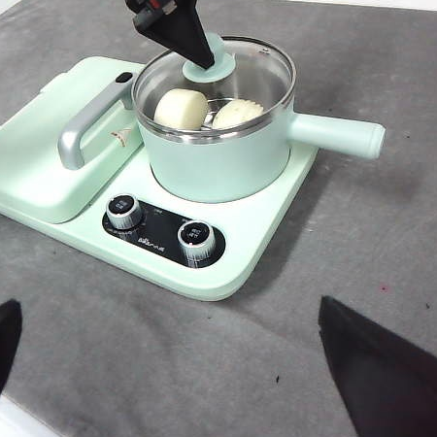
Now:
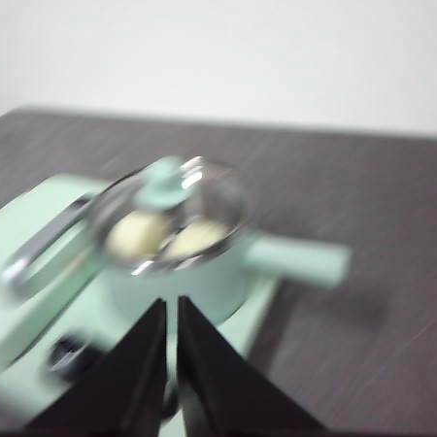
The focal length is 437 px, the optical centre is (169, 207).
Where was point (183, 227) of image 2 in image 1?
[225, 103]
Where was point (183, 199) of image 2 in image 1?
[226, 74]
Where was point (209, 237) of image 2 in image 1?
[250, 113]
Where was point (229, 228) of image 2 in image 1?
[270, 105]
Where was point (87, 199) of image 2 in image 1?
[132, 74]
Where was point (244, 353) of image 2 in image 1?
[278, 218]
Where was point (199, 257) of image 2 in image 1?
[243, 128]
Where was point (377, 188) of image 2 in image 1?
[427, 66]
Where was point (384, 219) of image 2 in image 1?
[429, 98]
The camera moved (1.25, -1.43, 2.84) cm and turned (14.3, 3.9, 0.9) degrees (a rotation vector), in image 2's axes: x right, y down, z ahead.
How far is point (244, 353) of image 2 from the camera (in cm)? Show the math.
In image 1: (278, 218)
Lens distortion: small
With the camera's turn undone = (278, 218) rotated by (-14.3, -3.9, -0.9) degrees = (251, 328)
Shift in y = 328 − 353 = -25 px
Pixels from centre = 328 − 207 = 121 px
Depth = (focal length × move down − pixels from centre × move ahead) / shift = (437 × (-1.43) − 121 × 2.84) / (-25) = (-624.91 − 343.64) / (-25) = -968.55 / (-25) = 38.7 cm
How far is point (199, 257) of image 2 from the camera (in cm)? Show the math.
In image 1: (243, 128)
Lens distortion: small
With the camera's turn undone = (243, 128) rotated by (-14.3, -3.9, -0.9) degrees = (211, 237)
Shift in y = 237 − 257 = -20 px
Pixels from centre = 237 − 207 = 30 px
Depth = (focal length × move down − pixels from centre × move ahead) / shift = (437 × (-1.43) − 30 × 2.84) / (-20) = (-624.91 − 85.2) / (-20) = -710.11 / (-20) = 35.5 cm
